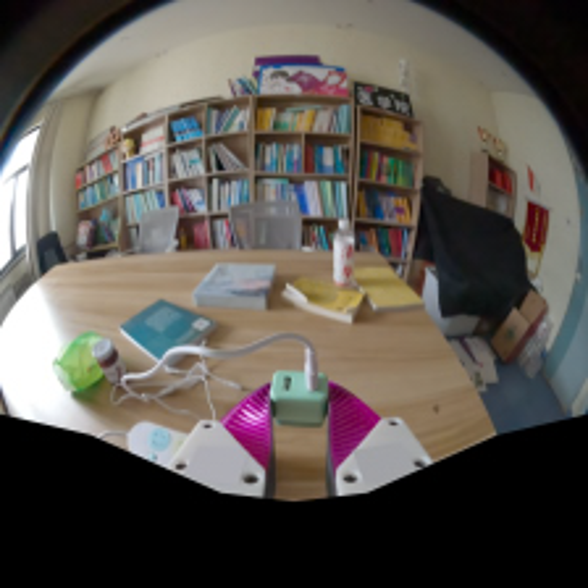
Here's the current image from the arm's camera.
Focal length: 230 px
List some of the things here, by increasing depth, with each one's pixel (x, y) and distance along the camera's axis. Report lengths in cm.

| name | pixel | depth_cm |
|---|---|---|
| white power strip | [153, 442] | 23.5 |
| small brown bottle | [106, 355] | 31.1 |
| teal book | [164, 326] | 50.5 |
| white bottle | [345, 237] | 63.6 |
| yellow book | [311, 295] | 64.3 |
| yellow book | [384, 290] | 68.9 |
| gray mesh chair | [253, 224] | 148.8 |
| cardboard box | [450, 326] | 155.2 |
| wooden bookshelf | [389, 148] | 155.6 |
| wooden bookshelf | [324, 156] | 165.3 |
| gray mesh chair | [158, 227] | 180.9 |

